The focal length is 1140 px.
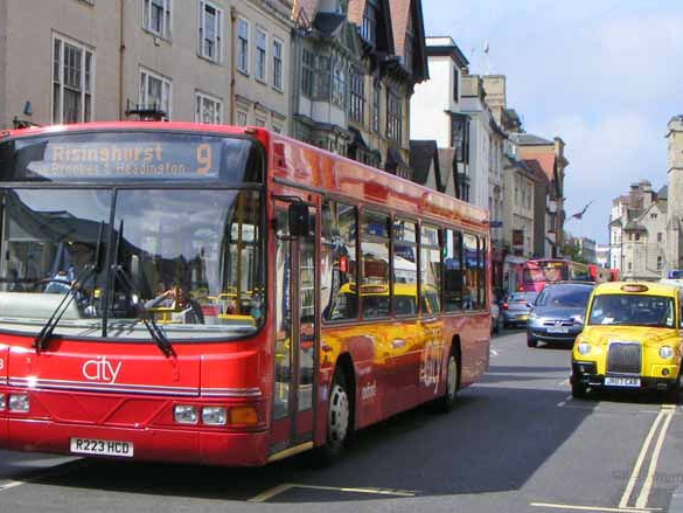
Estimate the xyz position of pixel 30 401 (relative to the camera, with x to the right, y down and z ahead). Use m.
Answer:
(-2.42, 1.13, 8.84)

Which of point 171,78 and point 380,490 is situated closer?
point 380,490

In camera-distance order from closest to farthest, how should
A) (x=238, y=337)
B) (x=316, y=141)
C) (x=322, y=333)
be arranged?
1. (x=238, y=337)
2. (x=322, y=333)
3. (x=316, y=141)

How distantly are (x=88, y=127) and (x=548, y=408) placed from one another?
32.3 ft

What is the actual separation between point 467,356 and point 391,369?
176 inches

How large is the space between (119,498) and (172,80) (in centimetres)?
2158

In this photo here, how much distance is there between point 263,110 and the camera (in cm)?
3579

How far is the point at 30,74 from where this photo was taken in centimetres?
2292

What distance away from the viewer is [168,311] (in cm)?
869

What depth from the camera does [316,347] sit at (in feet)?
33.2

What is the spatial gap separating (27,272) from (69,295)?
1.58ft

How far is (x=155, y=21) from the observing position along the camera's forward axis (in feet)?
93.8

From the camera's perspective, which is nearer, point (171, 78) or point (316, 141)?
point (171, 78)

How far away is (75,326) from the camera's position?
8.78m

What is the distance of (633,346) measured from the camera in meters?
17.5

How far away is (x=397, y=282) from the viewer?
1291 cm

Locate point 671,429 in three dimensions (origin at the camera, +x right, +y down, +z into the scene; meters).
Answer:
(4.26, 2.23, 14.85)

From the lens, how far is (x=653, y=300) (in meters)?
18.7

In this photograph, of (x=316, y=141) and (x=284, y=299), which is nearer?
(x=284, y=299)

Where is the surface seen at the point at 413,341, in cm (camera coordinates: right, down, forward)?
(86, 101, 1361)

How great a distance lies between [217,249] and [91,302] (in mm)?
1067

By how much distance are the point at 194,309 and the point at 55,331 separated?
1125 millimetres

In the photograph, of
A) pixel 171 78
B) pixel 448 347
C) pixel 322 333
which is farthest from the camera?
pixel 171 78
